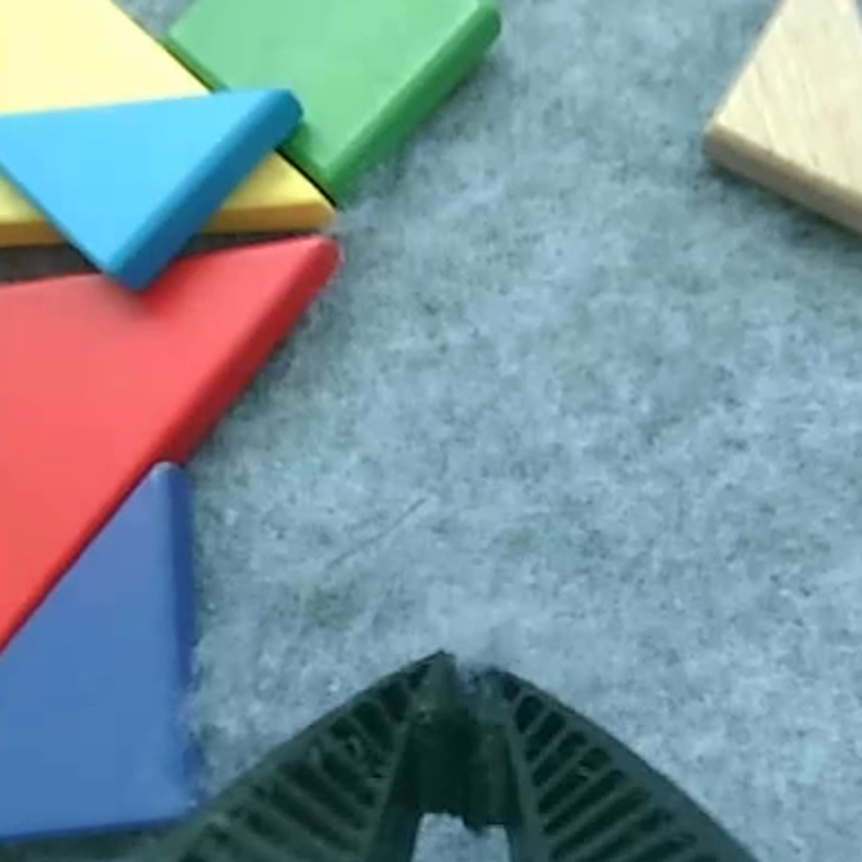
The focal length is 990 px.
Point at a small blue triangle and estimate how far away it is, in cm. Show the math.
Location: (133, 175)
Endpoints: (126, 105), (144, 284)
Apparent size = sqrt((144 - 126)**2 + (284 - 105)**2) = 180 px
Physical size ~ 2.4 cm
Distance = focal length * physical size / apparent size = 990 * 2.4 / 180 = 13.2 cm
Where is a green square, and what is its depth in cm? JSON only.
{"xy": [368, 43], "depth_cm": 14.1}
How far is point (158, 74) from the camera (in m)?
0.141
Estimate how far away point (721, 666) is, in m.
0.133
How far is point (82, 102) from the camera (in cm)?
14.2
